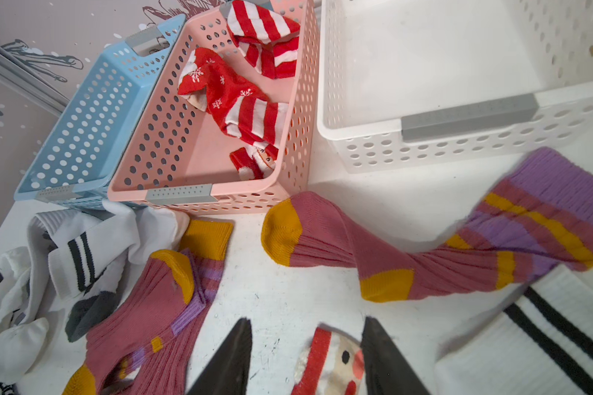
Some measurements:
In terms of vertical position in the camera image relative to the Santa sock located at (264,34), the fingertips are further down.
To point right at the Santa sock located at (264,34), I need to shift 0.06 meters to the left and 0.11 meters up.
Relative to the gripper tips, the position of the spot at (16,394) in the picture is lower.
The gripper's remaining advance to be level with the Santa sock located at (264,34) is 0.32 meters.
